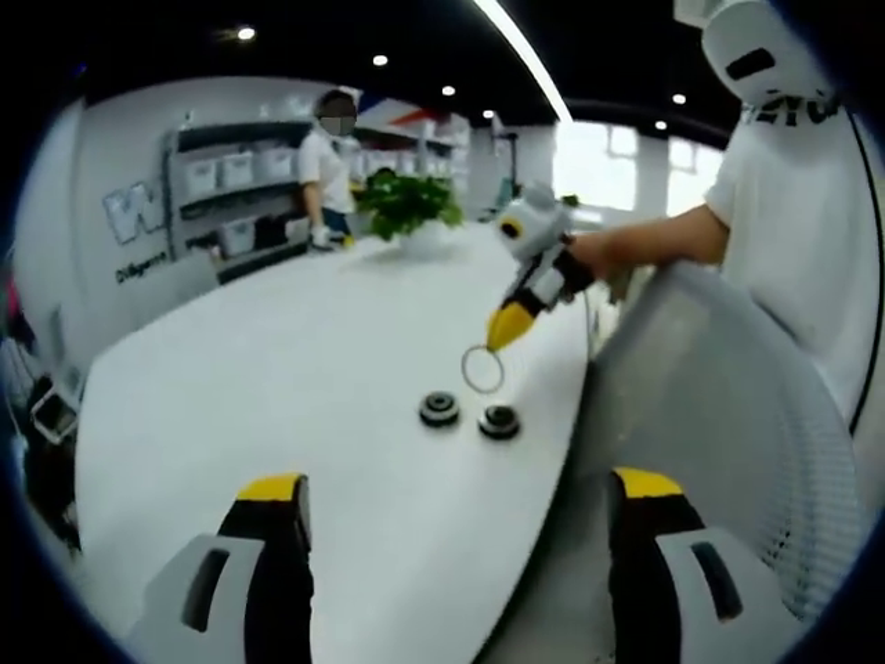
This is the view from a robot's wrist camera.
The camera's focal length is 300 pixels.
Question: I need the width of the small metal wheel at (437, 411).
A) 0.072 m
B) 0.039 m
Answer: B

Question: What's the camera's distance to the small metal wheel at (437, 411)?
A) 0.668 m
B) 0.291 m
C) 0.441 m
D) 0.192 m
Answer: B

